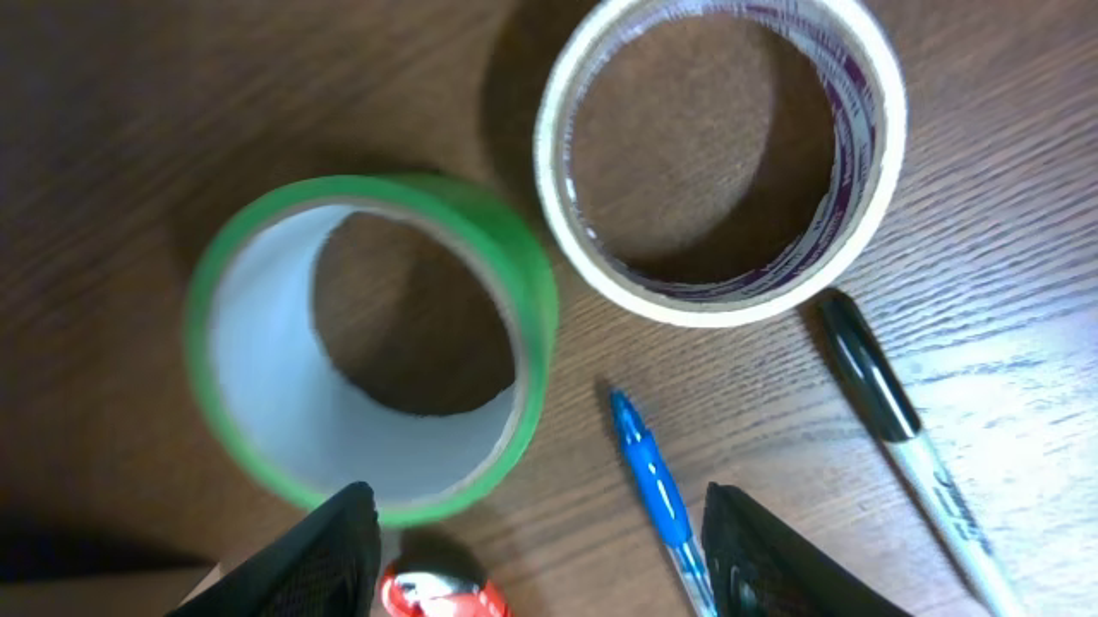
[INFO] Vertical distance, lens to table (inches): 6.7
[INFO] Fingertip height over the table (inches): 3.5
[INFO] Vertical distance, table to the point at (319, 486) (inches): 1.9
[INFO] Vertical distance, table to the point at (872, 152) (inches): 0.9
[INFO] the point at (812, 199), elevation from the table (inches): 0.0
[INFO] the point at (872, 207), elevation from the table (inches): 1.0
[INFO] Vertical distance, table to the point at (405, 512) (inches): 2.0
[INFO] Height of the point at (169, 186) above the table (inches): 0.0
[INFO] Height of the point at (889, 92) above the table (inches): 1.0
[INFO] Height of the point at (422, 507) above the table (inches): 2.0
